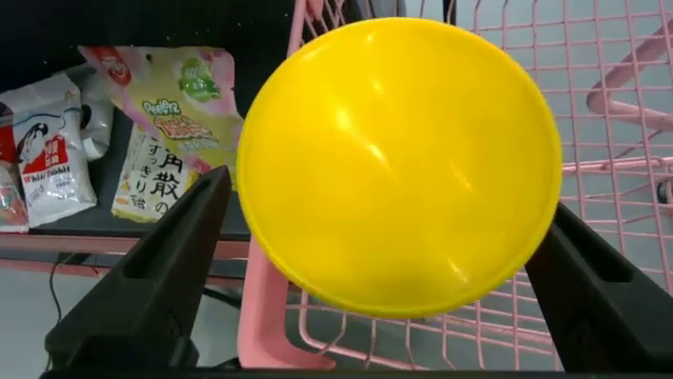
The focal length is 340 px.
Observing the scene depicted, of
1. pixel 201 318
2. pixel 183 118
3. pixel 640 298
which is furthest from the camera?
pixel 201 318

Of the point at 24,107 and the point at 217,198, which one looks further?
the point at 24,107

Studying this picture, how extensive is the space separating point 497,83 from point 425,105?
0.055 ft

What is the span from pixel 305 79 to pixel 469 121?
0.041 metres

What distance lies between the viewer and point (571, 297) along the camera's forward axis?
0.084 meters

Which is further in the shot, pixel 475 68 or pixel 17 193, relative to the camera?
pixel 17 193

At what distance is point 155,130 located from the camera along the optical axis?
35.6 cm

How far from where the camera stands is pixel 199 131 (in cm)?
32.4

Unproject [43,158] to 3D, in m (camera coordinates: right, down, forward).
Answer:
(-0.446, -0.053, 0.525)

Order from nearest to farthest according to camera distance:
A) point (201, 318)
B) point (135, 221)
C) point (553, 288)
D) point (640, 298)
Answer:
point (640, 298), point (553, 288), point (135, 221), point (201, 318)

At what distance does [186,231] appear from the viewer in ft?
0.297

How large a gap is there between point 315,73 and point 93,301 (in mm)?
70

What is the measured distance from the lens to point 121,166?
1.731ft

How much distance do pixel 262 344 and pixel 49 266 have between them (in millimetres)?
1272

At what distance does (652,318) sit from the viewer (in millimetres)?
67

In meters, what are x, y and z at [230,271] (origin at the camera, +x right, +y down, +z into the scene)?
(-0.269, 0.204, 0.891)

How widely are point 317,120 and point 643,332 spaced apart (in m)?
0.079

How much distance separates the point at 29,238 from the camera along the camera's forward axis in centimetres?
56.1

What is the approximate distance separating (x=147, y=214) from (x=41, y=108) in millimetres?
272

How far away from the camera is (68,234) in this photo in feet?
1.741

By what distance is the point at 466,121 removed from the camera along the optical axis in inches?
3.24

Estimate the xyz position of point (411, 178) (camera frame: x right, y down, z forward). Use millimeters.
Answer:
(18, -3, 82)

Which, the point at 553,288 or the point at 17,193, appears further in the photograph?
the point at 17,193
